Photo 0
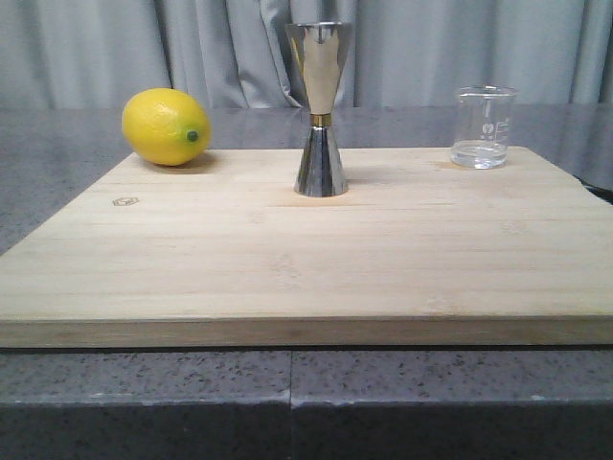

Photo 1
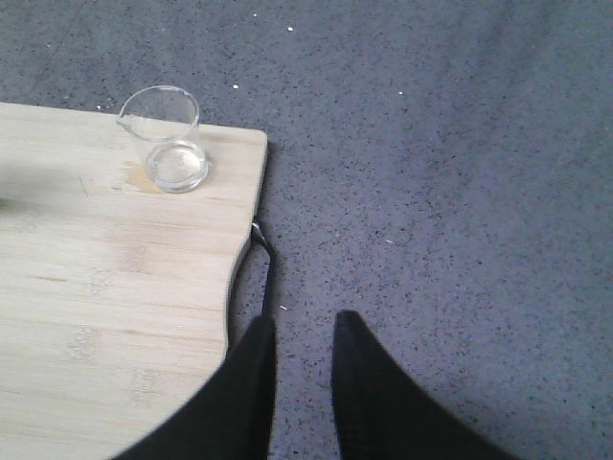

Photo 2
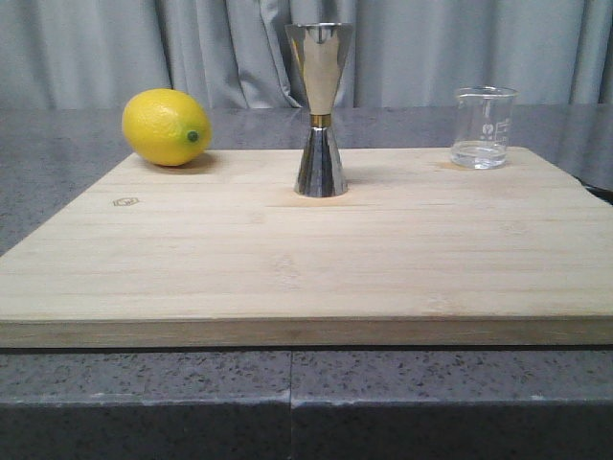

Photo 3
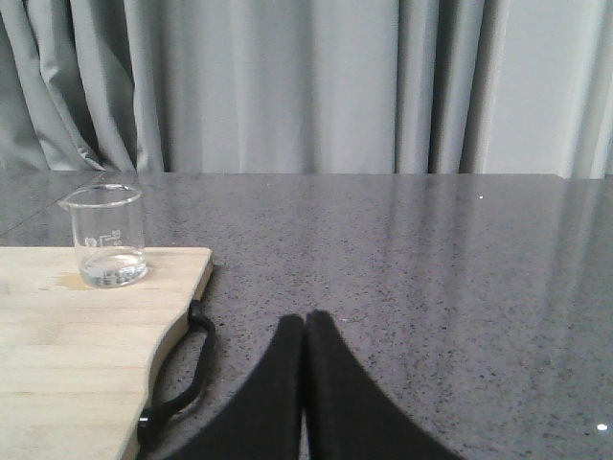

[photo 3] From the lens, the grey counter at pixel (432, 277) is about 381 mm away.
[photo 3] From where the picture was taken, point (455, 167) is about 714 mm away.
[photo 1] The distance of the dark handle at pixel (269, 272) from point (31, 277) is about 151 mm.
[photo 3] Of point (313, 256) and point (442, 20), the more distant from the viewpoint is point (442, 20).
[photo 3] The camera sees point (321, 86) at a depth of 670 mm.
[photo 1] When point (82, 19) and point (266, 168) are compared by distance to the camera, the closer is point (266, 168).
